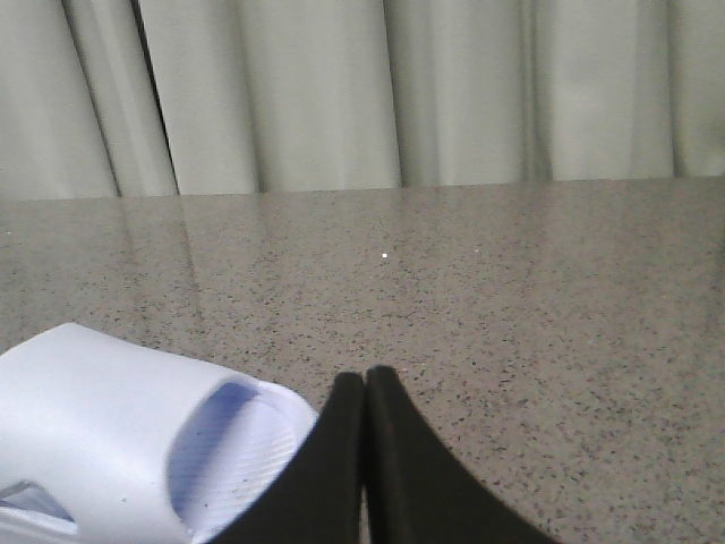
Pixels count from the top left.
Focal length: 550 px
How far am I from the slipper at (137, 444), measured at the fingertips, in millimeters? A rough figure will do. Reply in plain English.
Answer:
The slipper at (137, 444) is located 109 mm from the end effector's fingertips.
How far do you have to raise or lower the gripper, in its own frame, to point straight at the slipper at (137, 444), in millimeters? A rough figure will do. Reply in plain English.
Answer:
For the arm to point straight at the slipper at (137, 444), its up/down shift in the gripper's own frame is 53 mm down.
